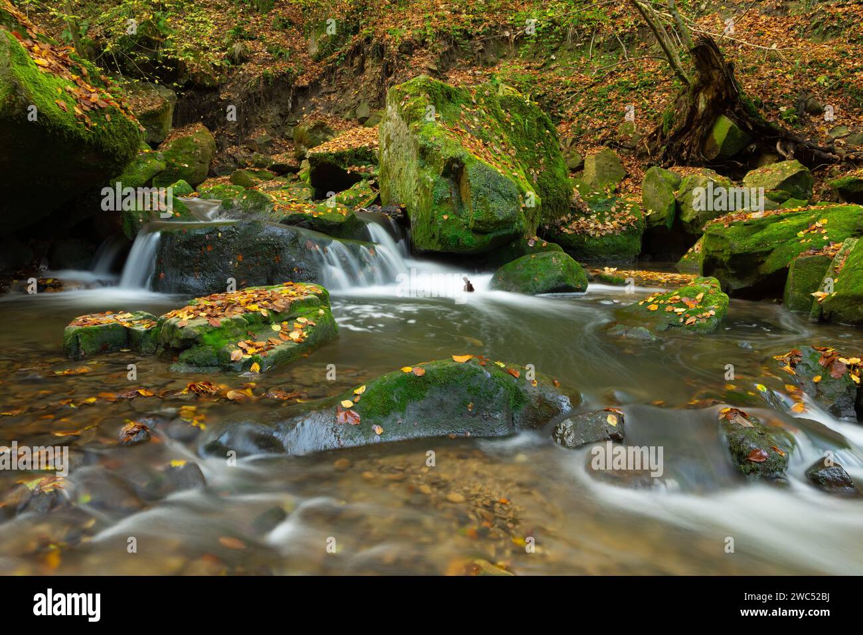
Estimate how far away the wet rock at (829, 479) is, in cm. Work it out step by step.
Edges: (810, 466), (860, 494)
Real span ≈ 39.8 cm
Apparent span = √((860 - 810)² + (494 - 466)²) = 57 px
Focal length ≈ 480 px
Depth = focal length × real span / apparent span = 480 × 39.8 / 57 = 335.2 cm
